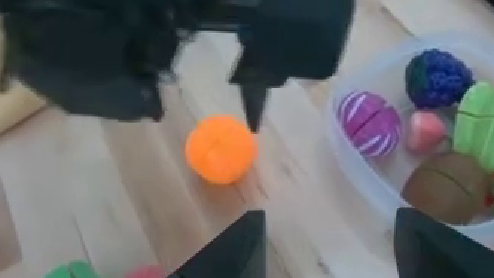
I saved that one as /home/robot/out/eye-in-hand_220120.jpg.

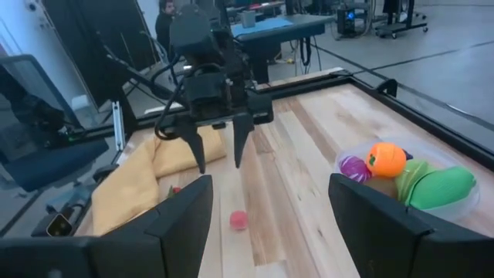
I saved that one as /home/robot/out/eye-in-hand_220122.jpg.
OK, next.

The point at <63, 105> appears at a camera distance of 170.7 cm.
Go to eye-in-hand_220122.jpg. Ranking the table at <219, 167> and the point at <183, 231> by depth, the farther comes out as the table at <219, 167>.
